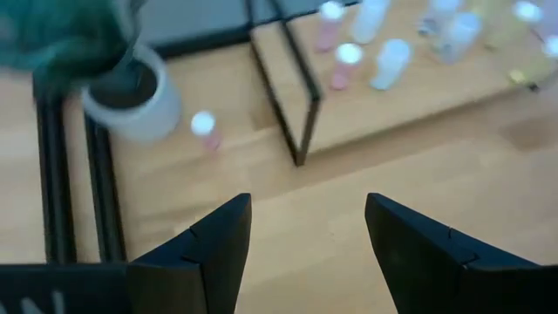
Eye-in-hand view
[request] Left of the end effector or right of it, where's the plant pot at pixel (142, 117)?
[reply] Left, as far as I can tell.
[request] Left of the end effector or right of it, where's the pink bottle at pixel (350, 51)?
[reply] Right, as far as I can tell.
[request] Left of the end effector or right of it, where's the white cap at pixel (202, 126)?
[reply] Left, as far as I can tell.
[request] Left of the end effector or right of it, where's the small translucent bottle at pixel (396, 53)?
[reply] Right, as far as I can tell.
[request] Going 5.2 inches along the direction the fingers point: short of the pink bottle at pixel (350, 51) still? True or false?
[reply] True
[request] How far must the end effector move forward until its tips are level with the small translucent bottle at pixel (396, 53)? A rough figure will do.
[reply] Something like 25 centimeters.
